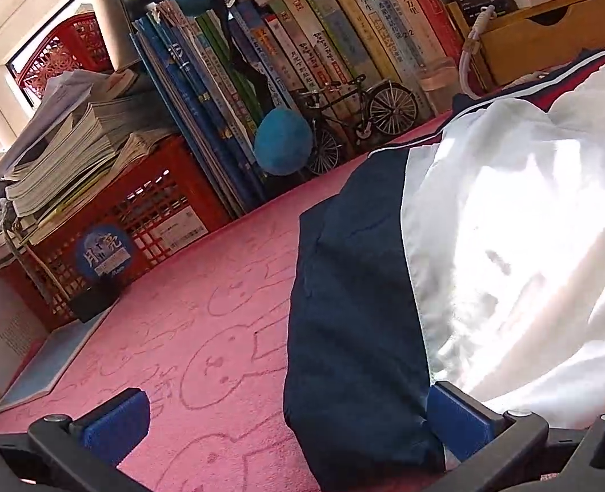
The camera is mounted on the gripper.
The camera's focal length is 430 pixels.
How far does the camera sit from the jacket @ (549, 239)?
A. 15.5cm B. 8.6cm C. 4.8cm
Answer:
A
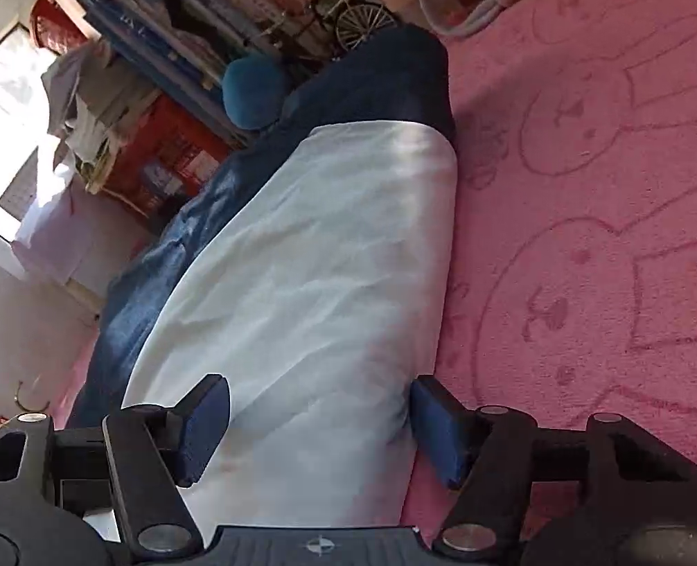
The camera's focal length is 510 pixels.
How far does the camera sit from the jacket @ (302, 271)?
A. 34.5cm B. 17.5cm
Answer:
B
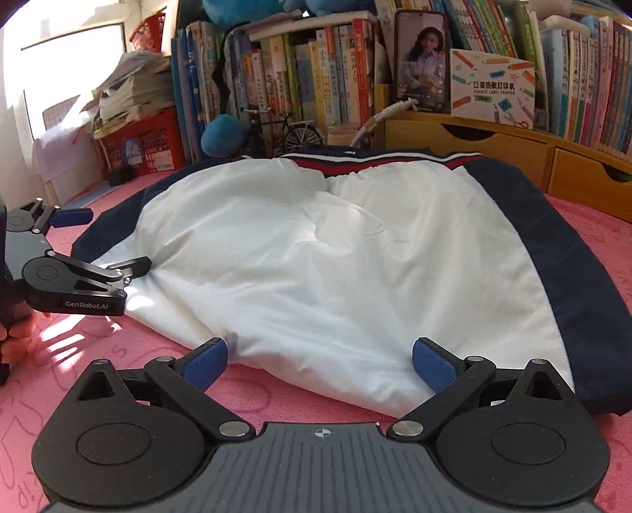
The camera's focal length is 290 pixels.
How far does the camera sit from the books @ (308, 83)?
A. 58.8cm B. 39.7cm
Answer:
B
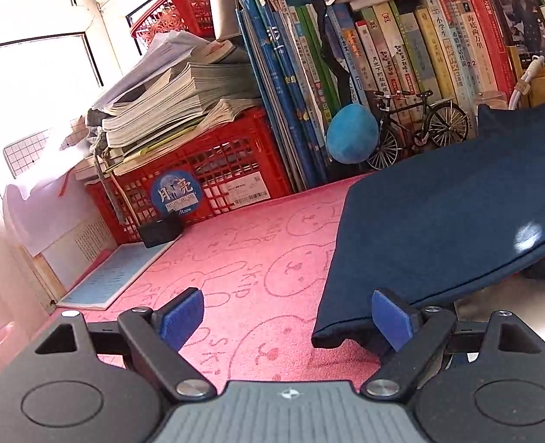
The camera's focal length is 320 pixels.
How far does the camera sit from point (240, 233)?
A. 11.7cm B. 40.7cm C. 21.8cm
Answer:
B
